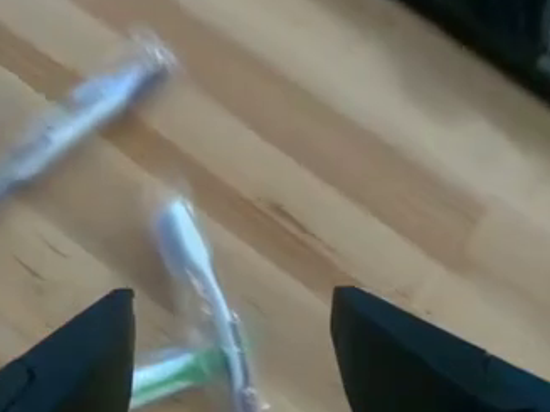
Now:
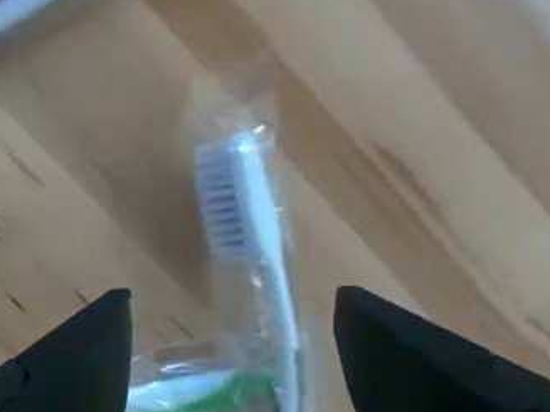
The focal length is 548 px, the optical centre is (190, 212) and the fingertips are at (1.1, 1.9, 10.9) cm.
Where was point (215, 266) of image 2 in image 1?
[175, 287]
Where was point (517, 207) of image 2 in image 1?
[360, 221]
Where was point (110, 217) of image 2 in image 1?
[108, 268]
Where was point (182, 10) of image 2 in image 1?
[132, 145]
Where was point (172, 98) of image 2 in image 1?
[132, 192]
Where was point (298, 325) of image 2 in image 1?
[230, 309]
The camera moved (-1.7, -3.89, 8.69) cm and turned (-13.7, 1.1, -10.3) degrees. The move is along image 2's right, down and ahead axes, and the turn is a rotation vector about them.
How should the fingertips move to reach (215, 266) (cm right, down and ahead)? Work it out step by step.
In image 1: (175, 287)
Lens distortion: small
With the camera's turn undone = (175, 287) rotated by (13.7, -1.1, 10.3) degrees = (163, 151)
Parallax in y = 151 - 266 = -115 px
Pixels from centre = 151 - 212 = -61 px
Depth = (focal length * move down - pixels from centre * move ahead) / parallax = (548 * (-3.89) - (-61) * 8.69) / (-115) = (-2131.72 - (-530.09)) / (-115) = -1601.63 / (-115) = 13.9 cm
Right of the camera = (x - centre x) * depth / focal length = (215 - 190) * 13.9 / 548 = 0.6 cm
Down from the camera = (y - centre y) * depth / focal length = (266 - 212) * 13.9 / 548 = 1.4 cm
Offset = (right, down, depth) - fingertips = (0.6, 1.4, 13.9) - (1.1, 1.9, 10.9) = (-0.5, -0.5, 3.0) cm
Between the fingers? no
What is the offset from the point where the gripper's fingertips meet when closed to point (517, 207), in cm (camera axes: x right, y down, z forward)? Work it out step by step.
In image 1: (360, 221)
Lens distortion: small
With the camera's turn undone = (360, 221) rotated by (13.7, -1.1, 10.3) degrees = (359, 119)
Parallax in x = 359 - 517 = -158 px
Pixels from centre = 359 - 190 = 169 px
Depth = (focal length * move right - pixels from centre * move ahead) / parallax = (548 * (-1.7) - 169 * 8.69) / (-158) = (-931.6 - 1468.61) / (-158) = -2400.21 / (-158) = 15.2 cm
Right of the camera = (x - centre x) * depth / focal length = (517 - 190) * 15.2 / 548 = 9.1 cm
Down from the camera = (y - centre y) * depth / focal length = (207 - 212) * 15.2 / 548 = -0.1 cm
Offset = (right, down, depth) - fingertips = (9.1, -0.1, 15.2) - (1.1, 1.9, 10.9) = (8.0, -2.0, 4.3) cm
Between the fingers? no
